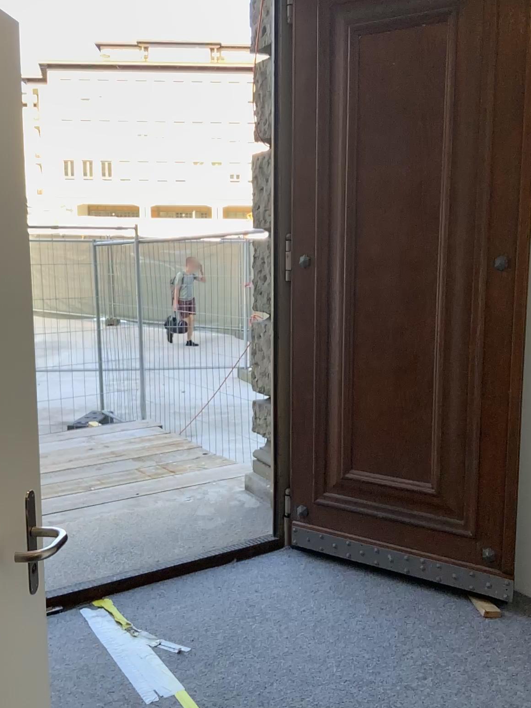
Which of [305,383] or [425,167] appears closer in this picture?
[425,167]

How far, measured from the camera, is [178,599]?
3281 millimetres

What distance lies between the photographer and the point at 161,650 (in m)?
2.86

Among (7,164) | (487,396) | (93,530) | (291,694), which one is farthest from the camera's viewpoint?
(93,530)

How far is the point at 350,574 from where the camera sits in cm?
352

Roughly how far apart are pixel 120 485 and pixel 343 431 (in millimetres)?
1872

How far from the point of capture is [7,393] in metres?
1.37

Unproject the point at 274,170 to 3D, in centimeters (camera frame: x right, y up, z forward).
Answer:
(5, 93, 370)

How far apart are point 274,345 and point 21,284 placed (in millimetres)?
2471

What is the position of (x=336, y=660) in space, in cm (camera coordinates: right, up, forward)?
(27, -118, 280)

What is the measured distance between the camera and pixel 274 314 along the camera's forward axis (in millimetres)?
3804

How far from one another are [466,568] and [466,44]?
7.44ft

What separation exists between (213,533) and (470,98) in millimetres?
2515

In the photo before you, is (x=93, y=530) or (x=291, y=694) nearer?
(x=291, y=694)

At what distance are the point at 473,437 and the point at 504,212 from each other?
969mm

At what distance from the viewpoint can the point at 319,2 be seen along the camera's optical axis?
3365 millimetres

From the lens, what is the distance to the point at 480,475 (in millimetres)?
3164

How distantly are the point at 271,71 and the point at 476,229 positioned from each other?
1359 mm

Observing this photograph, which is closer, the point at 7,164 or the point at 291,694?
the point at 7,164

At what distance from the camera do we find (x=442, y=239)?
10.3ft

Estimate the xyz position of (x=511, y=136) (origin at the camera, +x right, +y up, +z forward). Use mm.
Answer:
(1000, 885, 2958)

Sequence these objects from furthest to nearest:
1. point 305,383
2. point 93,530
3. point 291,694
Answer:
point 93,530, point 305,383, point 291,694

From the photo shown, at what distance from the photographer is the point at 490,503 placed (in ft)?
10.4
